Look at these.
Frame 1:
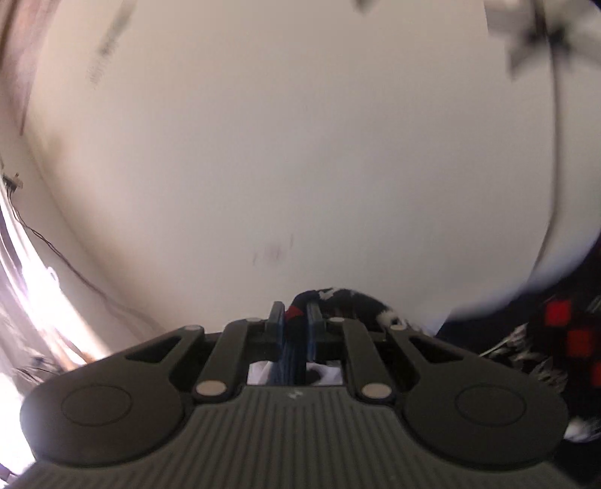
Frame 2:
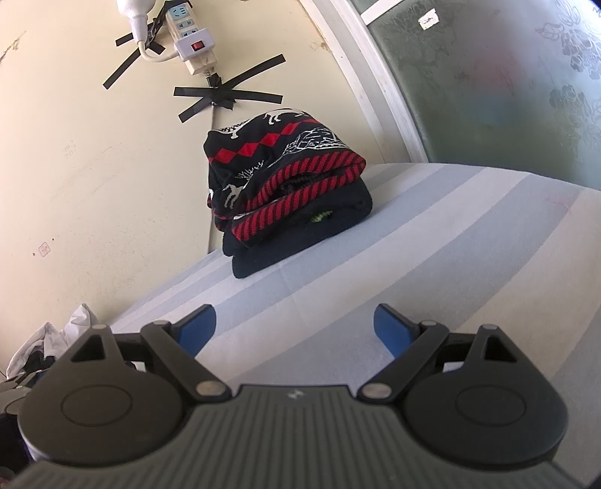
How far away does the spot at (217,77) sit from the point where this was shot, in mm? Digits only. 330
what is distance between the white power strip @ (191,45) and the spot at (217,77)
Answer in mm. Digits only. 81
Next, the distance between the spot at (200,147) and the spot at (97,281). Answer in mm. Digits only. 308
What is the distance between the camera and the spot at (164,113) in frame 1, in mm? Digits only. 354
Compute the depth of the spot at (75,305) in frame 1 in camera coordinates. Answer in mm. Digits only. 592
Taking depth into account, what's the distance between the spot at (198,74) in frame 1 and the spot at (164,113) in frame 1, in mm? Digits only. 86
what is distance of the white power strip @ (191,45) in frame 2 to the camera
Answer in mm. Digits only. 250
